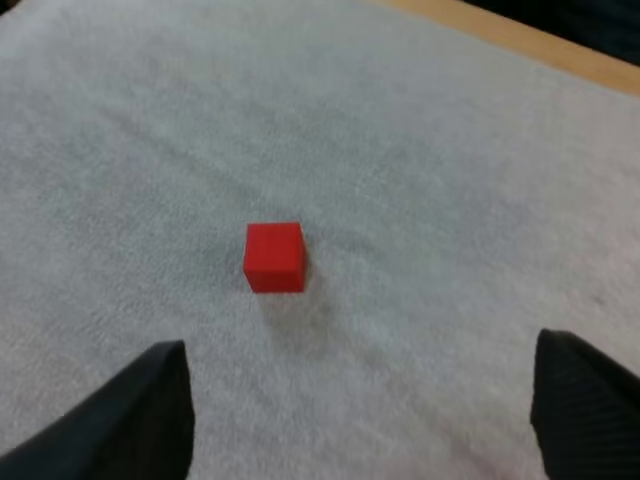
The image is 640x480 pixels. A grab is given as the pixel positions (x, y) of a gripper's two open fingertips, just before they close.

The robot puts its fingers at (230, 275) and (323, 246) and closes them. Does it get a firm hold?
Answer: Yes

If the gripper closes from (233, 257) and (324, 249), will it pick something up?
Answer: Yes

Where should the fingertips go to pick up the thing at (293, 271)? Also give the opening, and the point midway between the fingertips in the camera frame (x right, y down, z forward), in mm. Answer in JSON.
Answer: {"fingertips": [[238, 267], [318, 265]], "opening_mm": 61, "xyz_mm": [-37, 13, 463]}

